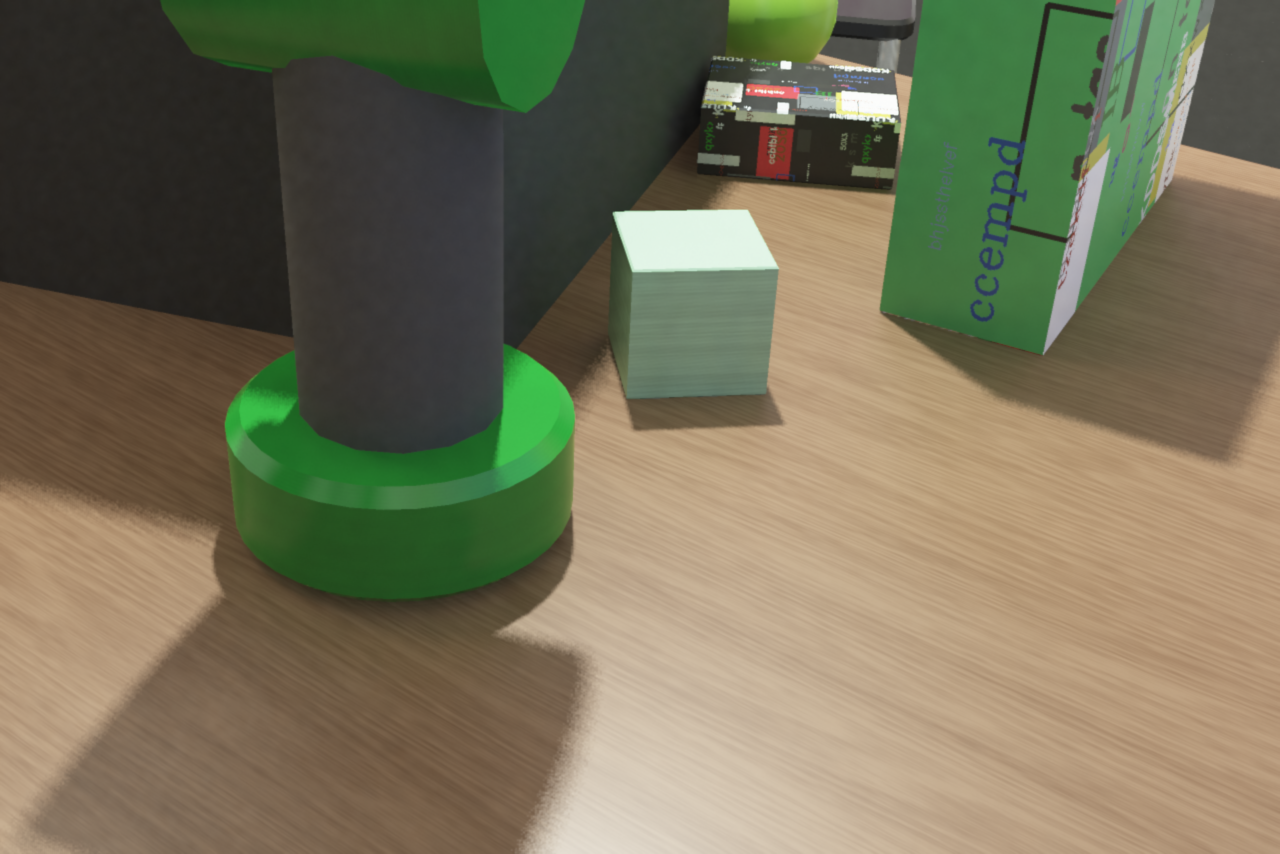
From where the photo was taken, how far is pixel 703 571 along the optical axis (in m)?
0.402

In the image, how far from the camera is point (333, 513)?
368 millimetres

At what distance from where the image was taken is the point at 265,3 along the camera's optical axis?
0.321 metres

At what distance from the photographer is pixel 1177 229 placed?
61.9cm

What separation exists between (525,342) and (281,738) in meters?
0.199

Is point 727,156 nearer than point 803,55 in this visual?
Yes

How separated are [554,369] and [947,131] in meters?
0.151

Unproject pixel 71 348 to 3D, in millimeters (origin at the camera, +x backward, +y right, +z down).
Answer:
(-490, -184, -25)

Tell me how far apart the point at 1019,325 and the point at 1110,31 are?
0.103 m

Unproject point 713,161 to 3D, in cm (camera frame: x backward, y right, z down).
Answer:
(-64.2, 3.1, -11.3)

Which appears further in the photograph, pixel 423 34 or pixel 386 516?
pixel 386 516

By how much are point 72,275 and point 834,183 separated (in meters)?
0.308

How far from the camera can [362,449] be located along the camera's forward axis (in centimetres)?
38.0

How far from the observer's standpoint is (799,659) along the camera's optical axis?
1.222 feet

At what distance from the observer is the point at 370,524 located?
1.206 ft

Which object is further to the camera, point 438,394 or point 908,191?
point 908,191

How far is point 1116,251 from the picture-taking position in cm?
58.9
